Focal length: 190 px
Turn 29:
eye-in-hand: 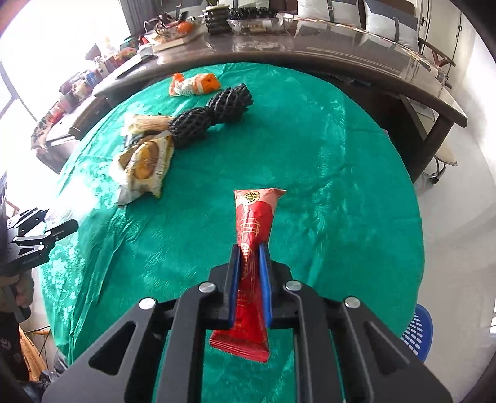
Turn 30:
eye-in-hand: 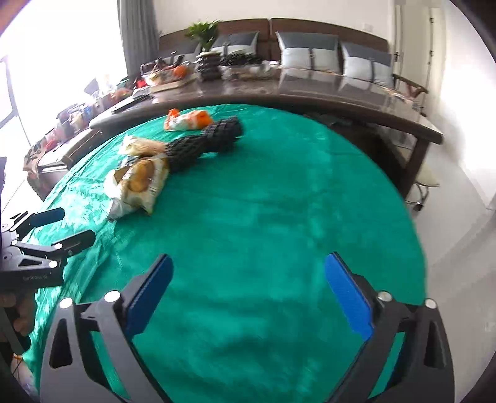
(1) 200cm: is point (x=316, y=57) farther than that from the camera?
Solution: No
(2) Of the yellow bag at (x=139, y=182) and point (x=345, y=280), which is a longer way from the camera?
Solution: The yellow bag at (x=139, y=182)
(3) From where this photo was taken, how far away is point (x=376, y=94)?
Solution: About 53.2cm
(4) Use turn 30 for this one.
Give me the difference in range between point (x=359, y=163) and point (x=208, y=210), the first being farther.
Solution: About 5.3cm
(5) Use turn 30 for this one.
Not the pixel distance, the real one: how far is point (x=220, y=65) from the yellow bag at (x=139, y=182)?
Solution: About 63.3cm
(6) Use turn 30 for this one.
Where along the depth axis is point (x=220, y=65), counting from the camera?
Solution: About 57.8cm
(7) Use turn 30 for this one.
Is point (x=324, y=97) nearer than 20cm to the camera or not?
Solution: No
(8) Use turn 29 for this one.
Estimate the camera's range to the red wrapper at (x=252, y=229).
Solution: About 11.6cm
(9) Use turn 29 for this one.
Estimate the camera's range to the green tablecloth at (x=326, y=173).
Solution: About 20.1cm
